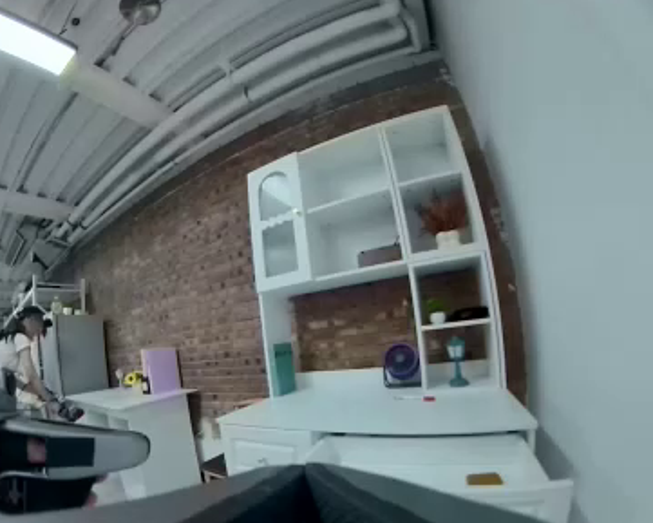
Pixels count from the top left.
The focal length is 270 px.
Depth to the point at x=404, y=391, please. (Unit: centimetres) Answer in a sentence. The distance from the camera to the point at x=404, y=391 is 99 centimeters.
Which is further off, the point at x=284, y=330 or the point at x=462, y=171? Answer in a sentence. Of the two, the point at x=284, y=330 and the point at x=462, y=171, the farther is the point at x=284, y=330.
Where along the depth axis is the point at x=360, y=158, counting from the camera, in centimetres? Answer in a sentence. By my estimate, the point at x=360, y=158 is 140 centimeters from the camera.
Pick the nearer of the point at x=425, y=96 and the point at x=239, y=131. Answer in a sentence. Comparing the point at x=425, y=96 with the point at x=239, y=131, the nearer to the camera is the point at x=425, y=96.
Find the distance between the point at x=239, y=131 and the point at x=462, y=171. (Unit: centimetres) Answer in a sentence. The distance of the point at x=239, y=131 from the point at x=462, y=171 is about 159 centimeters.
Find the depth of the point at x=230, y=275. (Unit: centimetres) Answer in a sentence. The point at x=230, y=275 lies at roughly 177 centimeters from the camera.
Calculate the distance from the point at x=230, y=275 to the point at x=404, y=391. (Unit: centimetres) Answer in a sentence. The distance from the point at x=230, y=275 to the point at x=404, y=391 is 131 centimeters.
